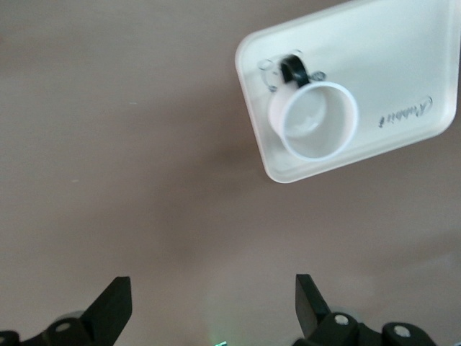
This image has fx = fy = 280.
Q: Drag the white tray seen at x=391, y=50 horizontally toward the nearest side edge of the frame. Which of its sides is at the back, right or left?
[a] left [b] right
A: [a] left
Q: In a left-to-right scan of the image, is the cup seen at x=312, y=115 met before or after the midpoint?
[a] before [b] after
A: [b] after
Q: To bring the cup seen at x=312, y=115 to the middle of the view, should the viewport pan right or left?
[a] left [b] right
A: [b] right
